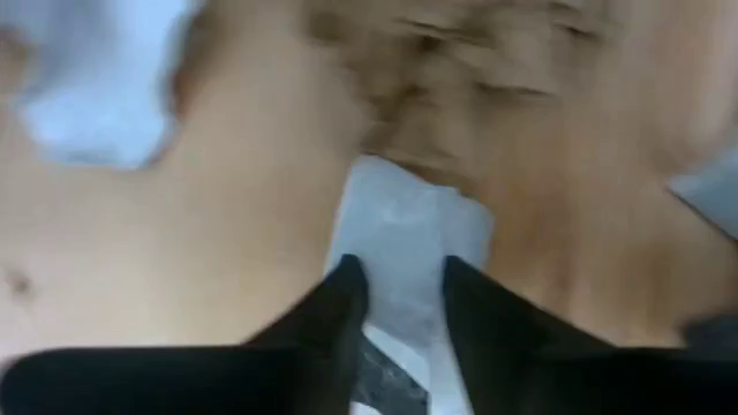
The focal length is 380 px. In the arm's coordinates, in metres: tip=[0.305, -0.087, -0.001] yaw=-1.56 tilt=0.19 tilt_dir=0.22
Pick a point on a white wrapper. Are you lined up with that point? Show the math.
White wrapper: pixel (398, 236)
Spot straight below the gripper: (406, 276)
Error right in the picture ≈ -0.003 m
Error up in the picture ≈ 0.014 m
Picture right, in the arm's axes = (cos(yaw), sin(yaw)) = (cos(-1.56), sin(-1.56)) = (0.011, -1.000)
Picture up, in the arm's axes = (-sin(yaw), cos(yaw)) = (1.000, 0.011)
Move = error right * picture right + error up * picture up = -0.003 * (0.011, -1.000) + 0.014 * (1.000, 0.011) = (0.014, 0.003) m
Goal = tip + move = (0.305, -0.087) + (0.014, 0.003) = (0.319, -0.084) m
Distance to move = sqrt(0.014^2 + 0.003^2) = 0.014 m
Lined up (within 0.02 m)? 0.014 < 0.02, so yes
